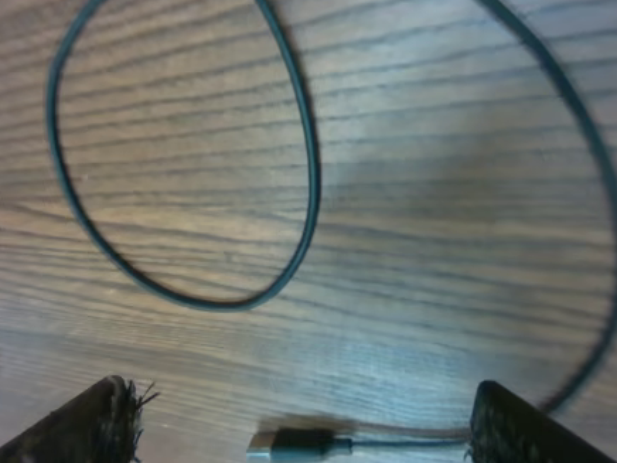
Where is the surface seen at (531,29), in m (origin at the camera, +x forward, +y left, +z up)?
(0.146, -0.071, 0.065)

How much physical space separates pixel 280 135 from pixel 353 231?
0.047m

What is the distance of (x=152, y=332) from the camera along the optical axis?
22.6cm

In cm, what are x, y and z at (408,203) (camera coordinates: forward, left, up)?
(17.2, -3.7, 1.1)

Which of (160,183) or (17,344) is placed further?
(17,344)

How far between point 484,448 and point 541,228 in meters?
0.098

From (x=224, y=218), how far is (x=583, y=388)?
0.156m

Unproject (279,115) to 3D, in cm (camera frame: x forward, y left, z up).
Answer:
(17.8, 1.1, 4.5)

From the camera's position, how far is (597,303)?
6.37 inches

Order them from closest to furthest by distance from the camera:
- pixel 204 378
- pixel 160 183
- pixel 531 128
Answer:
pixel 531 128, pixel 160 183, pixel 204 378

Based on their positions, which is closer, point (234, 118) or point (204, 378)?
point (234, 118)

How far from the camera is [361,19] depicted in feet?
0.526

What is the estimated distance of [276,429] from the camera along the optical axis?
0.219 m

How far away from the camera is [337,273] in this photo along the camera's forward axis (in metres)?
0.189

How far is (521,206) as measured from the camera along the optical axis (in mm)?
161

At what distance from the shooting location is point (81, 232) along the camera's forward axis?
0.730ft

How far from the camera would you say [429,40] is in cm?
15.6

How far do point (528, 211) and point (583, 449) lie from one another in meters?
0.110

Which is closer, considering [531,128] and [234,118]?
[531,128]

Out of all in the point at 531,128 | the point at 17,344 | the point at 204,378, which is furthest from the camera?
the point at 17,344

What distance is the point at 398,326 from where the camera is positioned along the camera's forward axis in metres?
0.186

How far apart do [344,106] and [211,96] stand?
5.5 cm

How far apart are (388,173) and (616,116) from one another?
75 millimetres
